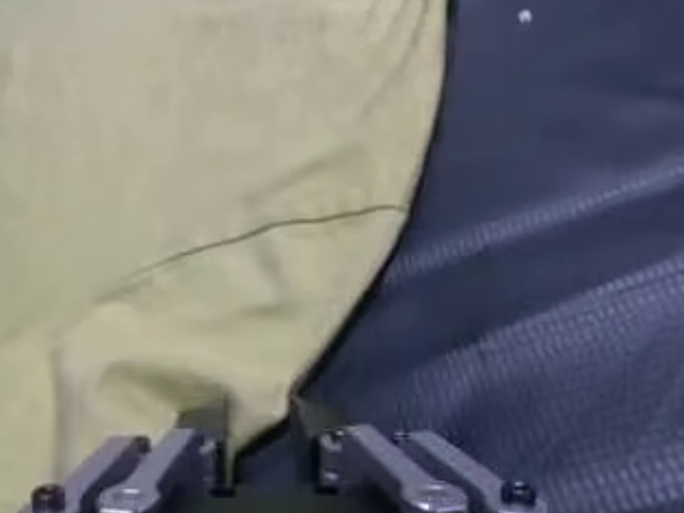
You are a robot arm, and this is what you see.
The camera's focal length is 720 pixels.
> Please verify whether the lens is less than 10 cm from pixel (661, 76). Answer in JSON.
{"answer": false}
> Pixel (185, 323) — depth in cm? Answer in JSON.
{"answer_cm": 27.2}
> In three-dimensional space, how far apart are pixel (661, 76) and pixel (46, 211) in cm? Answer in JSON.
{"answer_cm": 27.2}
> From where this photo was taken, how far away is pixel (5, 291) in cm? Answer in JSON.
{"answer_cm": 31.8}
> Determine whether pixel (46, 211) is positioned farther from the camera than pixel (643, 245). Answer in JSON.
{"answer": true}
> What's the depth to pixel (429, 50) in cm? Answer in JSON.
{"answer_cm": 31.1}
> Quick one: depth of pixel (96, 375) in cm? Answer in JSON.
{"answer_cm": 26.4}
